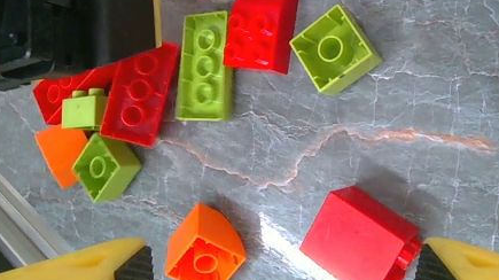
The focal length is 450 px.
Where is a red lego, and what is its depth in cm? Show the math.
Pixel: (361, 240)
Opposite edges: (317, 215), (405, 272)
Apparent size = sqrt((405 - 317)^2 + (272 - 215)^2) = 105 px
Actual size ≈ 4.5 cm
Depth = focal length * actual size / apparent size = 450 * 4.5 / 105 = 19.3 cm
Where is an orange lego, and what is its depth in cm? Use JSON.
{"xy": [204, 247], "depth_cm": 24.0}
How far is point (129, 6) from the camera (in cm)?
21.2
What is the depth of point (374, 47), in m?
0.230
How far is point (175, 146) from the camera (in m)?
0.284
